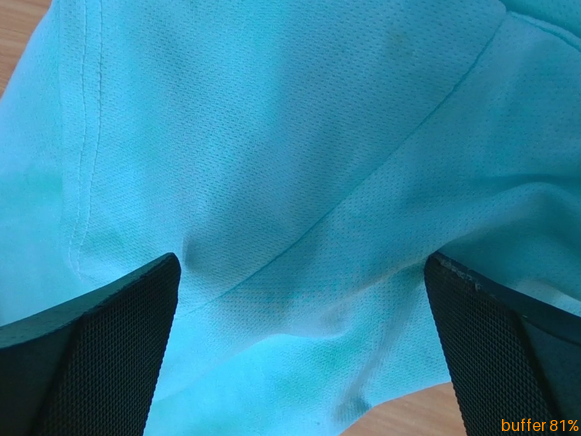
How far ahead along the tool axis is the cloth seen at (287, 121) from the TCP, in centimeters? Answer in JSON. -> {"value_cm": 2.9}
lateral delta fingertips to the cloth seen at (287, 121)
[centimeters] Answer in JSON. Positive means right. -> {"right_cm": -0.6}
